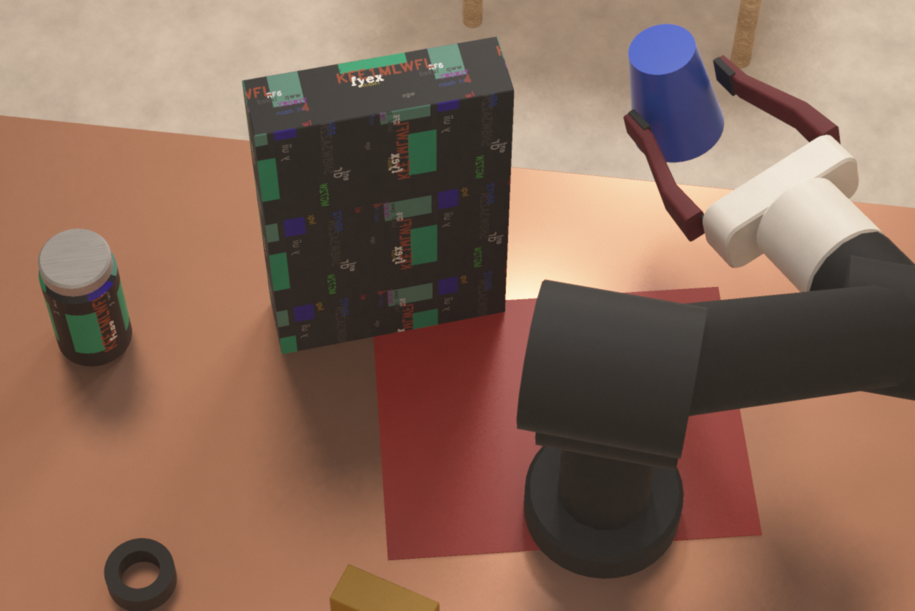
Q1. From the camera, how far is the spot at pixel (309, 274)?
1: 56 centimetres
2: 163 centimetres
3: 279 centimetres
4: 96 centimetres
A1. 2

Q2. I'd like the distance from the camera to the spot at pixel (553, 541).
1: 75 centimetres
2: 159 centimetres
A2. 2

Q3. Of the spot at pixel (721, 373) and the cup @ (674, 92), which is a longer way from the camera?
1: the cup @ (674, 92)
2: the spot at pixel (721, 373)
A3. 1

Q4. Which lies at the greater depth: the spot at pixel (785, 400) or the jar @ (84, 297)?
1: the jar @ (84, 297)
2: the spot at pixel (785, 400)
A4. 1

